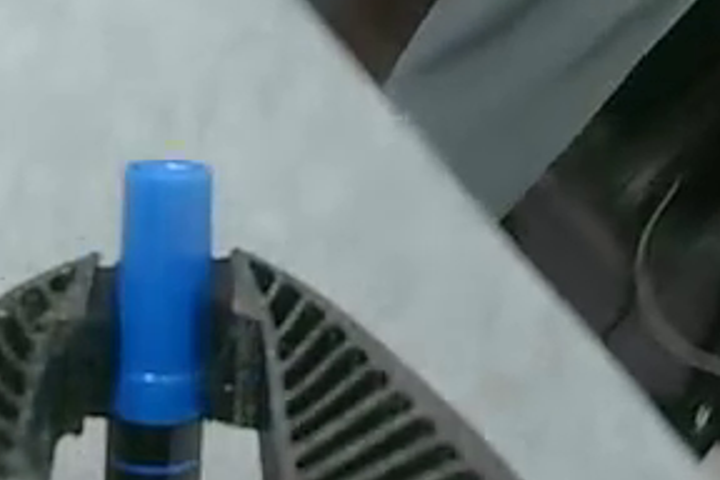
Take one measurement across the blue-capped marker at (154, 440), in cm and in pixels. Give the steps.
Physical size ≈ 1.1 cm
Edges: (107, 437), (199, 443)
Apparent size = √((199 - 107)² + (443 - 437)²) = 92 px
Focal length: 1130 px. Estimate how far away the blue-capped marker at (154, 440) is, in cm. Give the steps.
Depth = focal length × physical size / apparent size = 1130 × 1.1 / 92 = 13.5 cm
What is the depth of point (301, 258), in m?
0.505
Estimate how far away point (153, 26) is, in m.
0.547
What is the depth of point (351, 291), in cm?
50.6
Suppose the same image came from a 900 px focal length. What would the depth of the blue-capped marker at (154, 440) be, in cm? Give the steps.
Depth = focal length × physical size / apparent size = 900 × 1.1 / 92 = 10.8 cm
